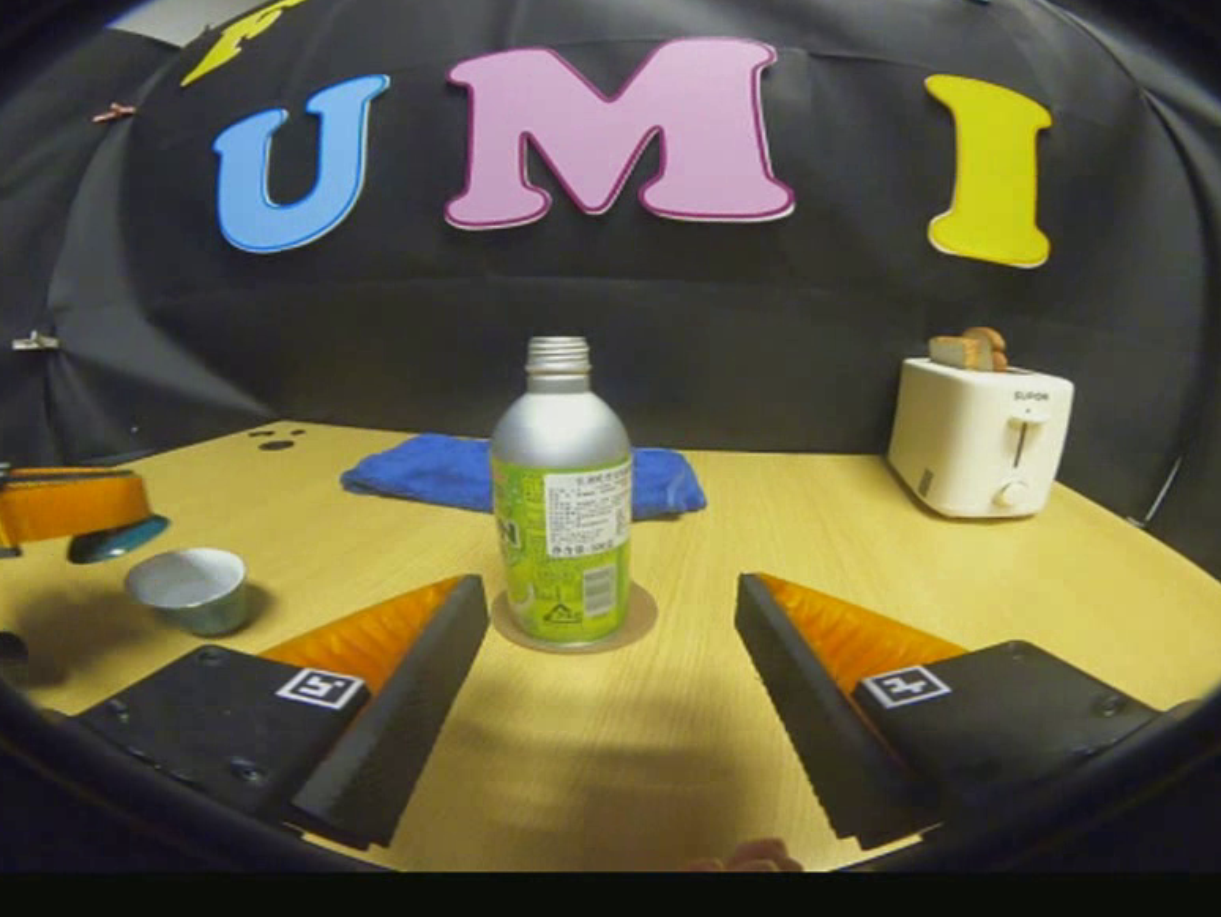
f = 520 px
Q1. How far does the white toaster near (977, 439) sit from the bottle near (556, 442), in cm?
A1. distance from the bottle near (556, 442) to the white toaster near (977, 439) is roughly 33.8 centimeters

Q2. In this picture, how far from the camera is the white toaster, in cm?
A2. The scene depth at the white toaster is 32.9 centimeters.

Q3. What width must the gripper clear to close on the bottle, in cm?
A3. The estimated width of the bottle is 5.9 centimeters.

Q4. How far is the bottle from me, looking through this camera, in cm?
A4. From the lens, the bottle is about 20.7 centimeters away.

